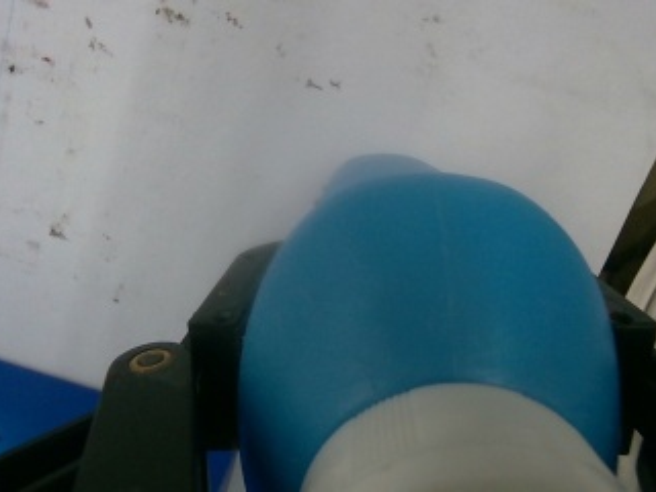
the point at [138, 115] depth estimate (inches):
8.3
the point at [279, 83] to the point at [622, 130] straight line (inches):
6.3
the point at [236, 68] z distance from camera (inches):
8.0
